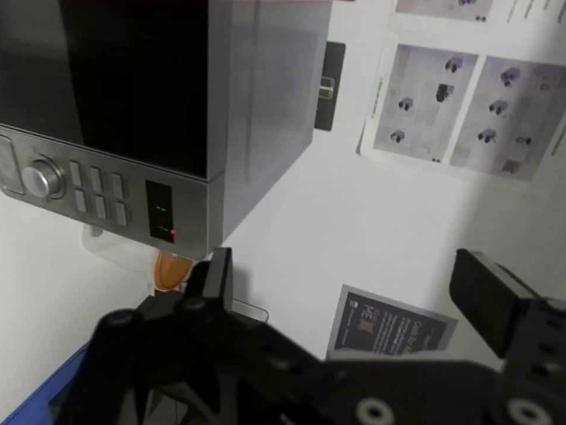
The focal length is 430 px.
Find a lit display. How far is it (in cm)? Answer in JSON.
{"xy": [160, 209], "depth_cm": 33.3}
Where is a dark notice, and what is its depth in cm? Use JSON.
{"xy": [390, 324], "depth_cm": 92.0}
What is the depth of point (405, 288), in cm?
85.8
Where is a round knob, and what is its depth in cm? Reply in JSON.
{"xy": [42, 179], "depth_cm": 36.2}
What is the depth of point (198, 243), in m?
0.337
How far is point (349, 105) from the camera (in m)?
0.714
